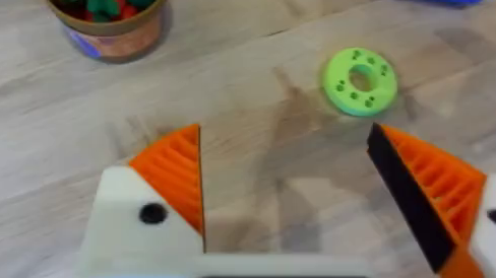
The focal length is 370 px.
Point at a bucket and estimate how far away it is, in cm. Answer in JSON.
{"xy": [117, 42], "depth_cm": 41.0}
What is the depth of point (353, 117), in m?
0.465
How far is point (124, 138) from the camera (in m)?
0.435
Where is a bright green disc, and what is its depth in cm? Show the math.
Position in the image: (359, 102)
Edge pixels: (334, 56), (385, 107)
Span in the image = √((385 − 334)² + (107 − 56)²) = 72 px
True span ≈ 8.8 cm
Depth = focal length × true span / span in the image = 370 × 8.8 / 72 = 45.2 cm
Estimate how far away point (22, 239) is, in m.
0.392
